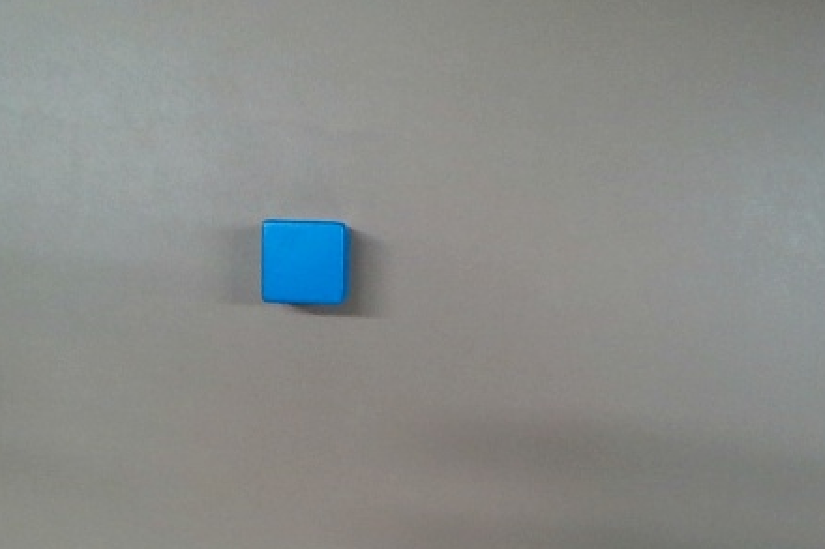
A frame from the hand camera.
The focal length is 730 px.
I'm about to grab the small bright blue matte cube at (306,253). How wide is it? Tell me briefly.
For the small bright blue matte cube at (306,253), the width is 2.0 in.
